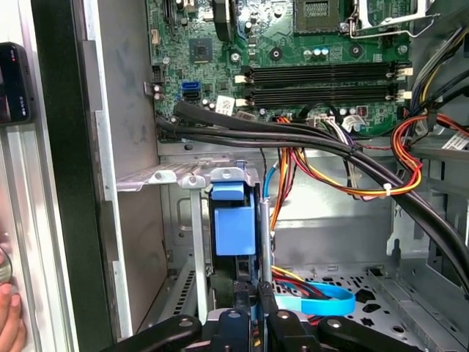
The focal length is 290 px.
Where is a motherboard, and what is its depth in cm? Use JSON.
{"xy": [283, 55], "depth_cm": 27.5}
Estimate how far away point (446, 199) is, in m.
0.298
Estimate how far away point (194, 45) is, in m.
0.276
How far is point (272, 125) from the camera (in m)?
0.219
